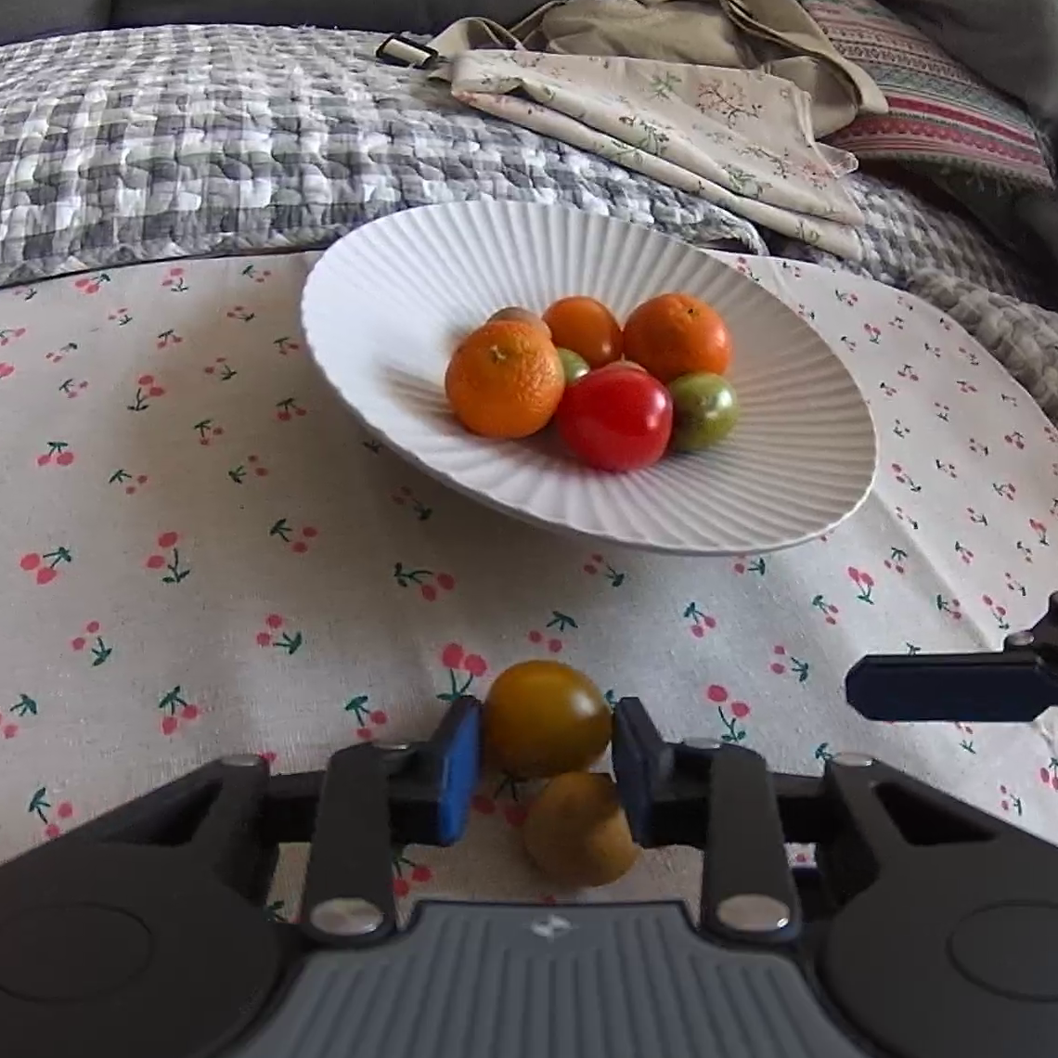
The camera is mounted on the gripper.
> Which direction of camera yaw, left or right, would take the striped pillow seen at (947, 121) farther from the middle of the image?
Left.
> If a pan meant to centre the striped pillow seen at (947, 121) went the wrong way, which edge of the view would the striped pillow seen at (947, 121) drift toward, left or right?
Right.
